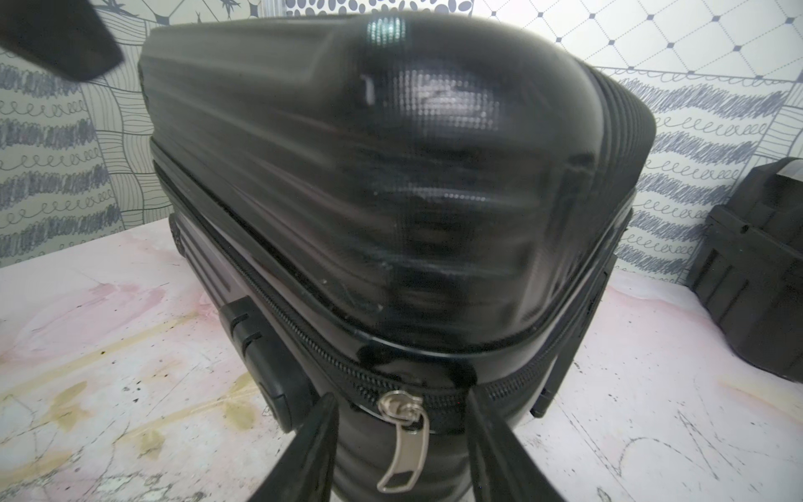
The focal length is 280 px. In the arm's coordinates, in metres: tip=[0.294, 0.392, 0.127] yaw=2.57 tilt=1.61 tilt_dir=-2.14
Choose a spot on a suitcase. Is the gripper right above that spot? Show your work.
Suitcase: pixel (400, 164)
Where the gripper would land: (399, 406)
Offset right in the image ~ -0.007 m
Offset up in the image ~ 0.003 m
Image right, in the arm's axes = (cos(yaw), sin(yaw)) = (cos(2.57), sin(2.57)) = (-0.841, 0.541)
Image up, in the arm's axes = (-sin(yaw), cos(yaw)) = (-0.541, -0.841)
Move = offset right * image right + offset up * image up = -0.007 * (-0.841, 0.541) + 0.003 * (-0.541, -0.841) = (0.004, -0.006) m
Target = tip + move = (0.294, 0.392) + (0.004, -0.006) = (0.298, 0.386) m
Distance to move = sqrt(0.004**2 + (-0.006)**2) = 0.007 m
Lined up (within 0.02 m)? 0.007 < 0.02, so yes
